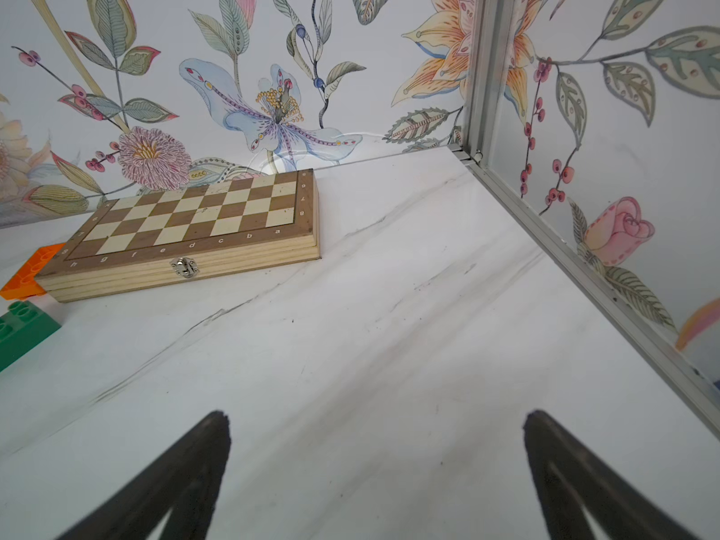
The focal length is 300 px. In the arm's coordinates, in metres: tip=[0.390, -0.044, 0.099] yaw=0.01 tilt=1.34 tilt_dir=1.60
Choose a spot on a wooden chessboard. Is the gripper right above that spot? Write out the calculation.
Wooden chessboard: at (245, 223)
Spot straight below the gripper: (384, 507)
Error right in the picture ≈ -0.125 m
Error up in the picture ≈ 0.201 m
Picture right, in the arm's axes = (cos(yaw), sin(yaw)) = (cos(0.01), sin(0.01)) = (1.000, 0.010)
Picture up, in the arm's axes = (-sin(yaw), cos(yaw)) = (-0.010, 1.000)
Move = error right × picture right + error up × picture up = -0.125 × (1.000, 0.010) + 0.201 × (-0.010, 1.000) = (-0.127, 0.200) m
New position = tip + move = (0.390, -0.044) + (-0.127, 0.200) = (0.263, 0.156) m
Length of the move = √((-0.127)² + 0.200²) = 0.237 m
Lined up (within 0.02 m)? 0.237 ≥ 0.02, so no
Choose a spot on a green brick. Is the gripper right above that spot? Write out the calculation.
Green brick: at (13, 332)
Spot straight below the gripper: (384, 507)
Error right in the picture ≈ -0.281 m
Error up in the picture ≈ 0.104 m
Picture right, in the arm's axes = (cos(yaw), sin(yaw)) = (cos(0.01), sin(0.01)) = (1.000, 0.010)
Picture up, in the arm's axes = (-sin(yaw), cos(yaw)) = (-0.010, 1.000)
Move = error right × picture right + error up × picture up = -0.281 × (1.000, 0.010) + 0.104 × (-0.010, 1.000) = (-0.282, 0.101) m
New position = tip + move = (0.390, -0.044) + (-0.282, 0.101) = (0.108, 0.057) m
Length of the move = √((-0.282)² + 0.101²) = 0.300 m
Lined up (within 0.02 m)? 0.300 ≥ 0.02, so no
